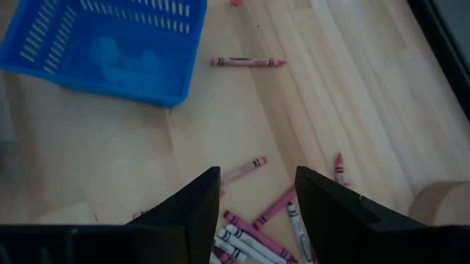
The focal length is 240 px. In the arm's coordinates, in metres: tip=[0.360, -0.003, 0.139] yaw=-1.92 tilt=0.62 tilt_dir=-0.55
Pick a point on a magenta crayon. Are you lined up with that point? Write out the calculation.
Magenta crayon: at (280, 204)
Spot straight below the gripper: (227, 185)
Offset right in the image ≈ 0.055 m
Offset up in the image ≈ -0.020 m
Image right, in the arm's axes = (cos(yaw), sin(yaw)) = (cos(-1.92), sin(-1.92)) = (-0.342, -0.940)
Image up, in the arm's axes = (-sin(yaw), cos(yaw)) = (0.940, -0.342)
Move = offset right × image right + offset up × image up = 0.055 × (-0.342, -0.940) + (-0.020) × (0.940, -0.342) = (-0.038, -0.045) m
Goal = tip + move = (0.360, -0.003) + (-0.038, -0.045) = (0.322, -0.048) m
Length of the move = √((-0.038)² + (-0.045)²) = 0.059 m
Lined up (within 0.02 m)? 0.059 ≥ 0.02, so no
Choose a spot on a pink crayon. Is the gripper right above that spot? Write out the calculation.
Pink crayon: at (230, 216)
Spot straight below the gripper: (227, 185)
Offset right in the image ≈ 0.003 m
Offset up in the image ≈ -0.032 m
Image right, in the arm's axes = (cos(yaw), sin(yaw)) = (cos(-1.92), sin(-1.92)) = (-0.342, -0.940)
Image up, in the arm's axes = (-sin(yaw), cos(yaw)) = (0.940, -0.342)
Move = offset right × image right + offset up × image up = 0.003 × (-0.342, -0.940) + (-0.032) × (0.940, -0.342) = (-0.031, 0.008) m
Goal = tip + move = (0.360, -0.003) + (-0.031, 0.008) = (0.329, 0.005) m
Length of the move = √((-0.031)² + 0.008²) = 0.032 m
Lined up (within 0.02 m)? 0.032 ≥ 0.02, so no
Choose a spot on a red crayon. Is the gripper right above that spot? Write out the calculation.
Red crayon: at (221, 61)
Spot straight below the gripper: (227, 185)
Offset right in the image ≈ -0.011 m
Offset up in the image ≈ 0.141 m
Image right, in the arm's axes = (cos(yaw), sin(yaw)) = (cos(-1.92), sin(-1.92)) = (-0.342, -0.940)
Image up, in the arm's axes = (-sin(yaw), cos(yaw)) = (0.940, -0.342)
Move = offset right × image right + offset up × image up = -0.011 × (-0.342, -0.940) + 0.141 × (0.940, -0.342) = (0.136, -0.038) m
Goal = tip + move = (0.360, -0.003) + (0.136, -0.038) = (0.496, -0.041) m
Length of the move = √(0.136² + (-0.038)²) = 0.141 m
Lined up (within 0.02 m)? 0.141 ≥ 0.02, so no
